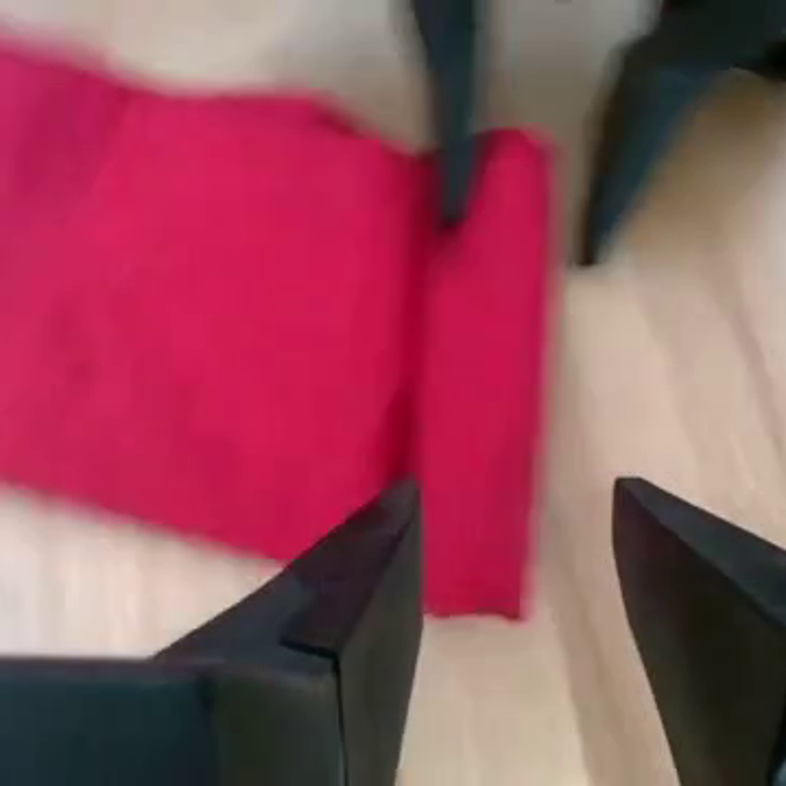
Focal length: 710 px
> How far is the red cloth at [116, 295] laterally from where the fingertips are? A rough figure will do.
0.10 meters to the left.
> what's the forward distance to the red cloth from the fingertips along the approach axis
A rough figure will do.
0.09 meters.
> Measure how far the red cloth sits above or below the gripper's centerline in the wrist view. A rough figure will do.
0.02 meters up.
